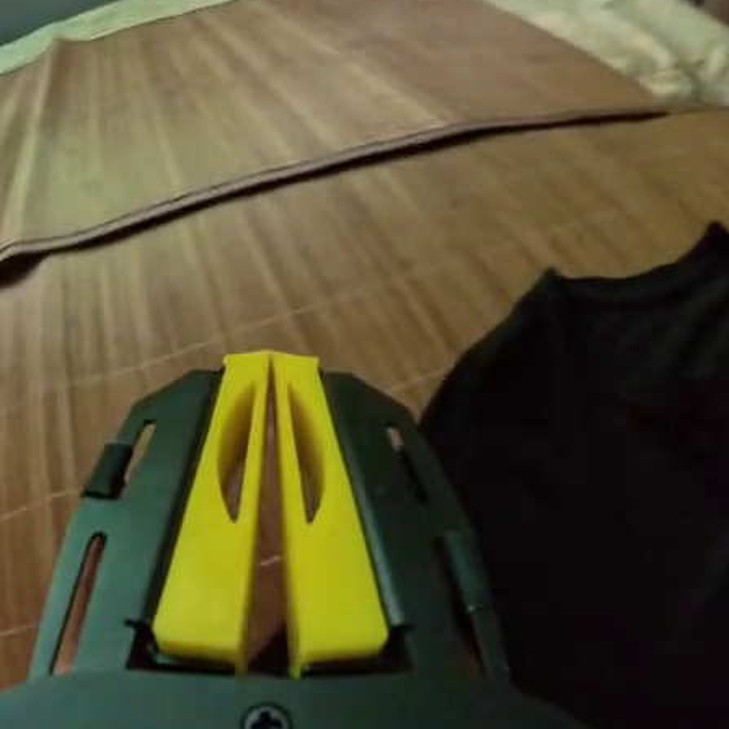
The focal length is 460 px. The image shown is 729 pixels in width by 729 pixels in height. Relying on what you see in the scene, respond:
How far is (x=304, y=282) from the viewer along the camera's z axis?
11.36 inches

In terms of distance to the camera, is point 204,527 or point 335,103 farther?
point 335,103

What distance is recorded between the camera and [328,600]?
6.7cm

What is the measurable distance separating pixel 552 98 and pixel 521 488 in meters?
0.448

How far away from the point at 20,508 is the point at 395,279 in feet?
0.864

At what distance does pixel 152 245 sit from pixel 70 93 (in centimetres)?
39.3

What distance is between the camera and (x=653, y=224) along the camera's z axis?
0.351 meters

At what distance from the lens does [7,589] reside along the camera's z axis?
0.556 ft

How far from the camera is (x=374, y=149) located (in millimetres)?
368

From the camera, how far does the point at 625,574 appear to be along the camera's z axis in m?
0.201

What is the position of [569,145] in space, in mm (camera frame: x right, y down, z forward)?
(207, -207, 404)

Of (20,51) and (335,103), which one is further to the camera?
(20,51)

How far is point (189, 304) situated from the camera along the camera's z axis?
0.275 meters

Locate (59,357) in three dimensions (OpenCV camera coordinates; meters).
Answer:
(-0.191, -0.005, 0.246)

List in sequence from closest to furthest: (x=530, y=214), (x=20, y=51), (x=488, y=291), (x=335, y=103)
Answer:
(x=488, y=291) < (x=530, y=214) < (x=335, y=103) < (x=20, y=51)

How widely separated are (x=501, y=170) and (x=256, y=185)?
205 mm

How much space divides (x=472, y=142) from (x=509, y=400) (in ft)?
0.861

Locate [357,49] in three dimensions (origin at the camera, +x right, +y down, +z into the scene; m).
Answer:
(0.009, -0.395, 0.506)

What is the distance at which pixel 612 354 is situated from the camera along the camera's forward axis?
10.56 inches

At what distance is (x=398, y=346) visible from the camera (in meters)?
0.268

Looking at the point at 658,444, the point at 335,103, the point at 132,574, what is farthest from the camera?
the point at 335,103

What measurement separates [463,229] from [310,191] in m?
0.119

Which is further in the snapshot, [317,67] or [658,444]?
[317,67]
